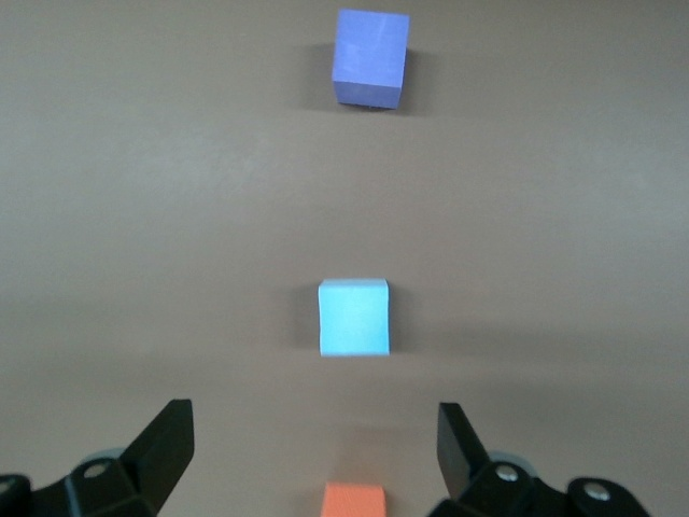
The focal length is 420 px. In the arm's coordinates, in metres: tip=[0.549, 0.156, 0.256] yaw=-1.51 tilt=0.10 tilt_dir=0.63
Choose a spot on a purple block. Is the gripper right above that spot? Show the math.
Purple block: pixel (371, 58)
Spot straight below the gripper: (344, 320)
Offset right in the picture ≈ 0.027 m
Offset up in the picture ≈ 0.222 m
Picture right, in the arm's axes = (cos(yaw), sin(yaw)) = (cos(-1.51), sin(-1.51)) = (0.061, -0.998)
Picture up, in the arm's axes = (-sin(yaw), cos(yaw)) = (0.998, 0.061)
Move = offset right · picture right + offset up · picture up = 0.027 · (0.061, -0.998) + 0.222 · (0.998, 0.061) = (0.223, -0.013) m
New position = tip + move = (0.549, 0.156) + (0.223, -0.013) = (0.772, 0.143) m
Length of the move = √(0.223² + (-0.013)²) = 0.223 m
Lined up (within 0.02 m)? 0.223 ≥ 0.02, so no
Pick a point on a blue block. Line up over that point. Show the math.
Blue block: pixel (354, 317)
Spot straight below the gripper: (344, 320)
Offset right in the picture ≈ 0.008 m
Offset up in the picture ≈ 0.003 m
Picture right, in the arm's axes = (cos(yaw), sin(yaw)) = (cos(-1.51), sin(-1.51)) = (0.061, -0.998)
Picture up, in the arm's axes = (-sin(yaw), cos(yaw)) = (0.998, 0.061)
Move = offset right · picture right + offset up · picture up = 0.008 · (0.061, -0.998) + 0.003 · (0.998, 0.061) = (0.003, -0.008) m
New position = tip + move = (0.549, 0.156) + (0.003, -0.008) = (0.552, 0.148) m
Length of the move = √(0.003² + (-0.008)²) = 0.009 m
Lined up before the move (within 0.02 m)? 0.009 < 0.02, so yes
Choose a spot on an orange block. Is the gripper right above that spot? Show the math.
Orange block: pixel (354, 500)
Spot straight below the gripper: (344, 320)
Offset right in the picture ≈ 0.004 m
Offset up in the picture ≈ -0.190 m
Picture right, in the arm's axes = (cos(yaw), sin(yaw)) = (cos(-1.51), sin(-1.51)) = (0.061, -0.998)
Picture up, in the arm's axes = (-sin(yaw), cos(yaw)) = (0.998, 0.061)
Move = offset right · picture right + offset up · picture up = 0.004 · (0.061, -0.998) + (-0.190) · (0.998, 0.061) = (-0.189, -0.016) m
New position = tip + move = (0.549, 0.156) + (-0.189, -0.016) = (0.360, 0.140) m
Length of the move = √((-0.189)² + (-0.016)²) = 0.190 m
Lined up (within 0.02 m)? 0.190 ≥ 0.02, so no
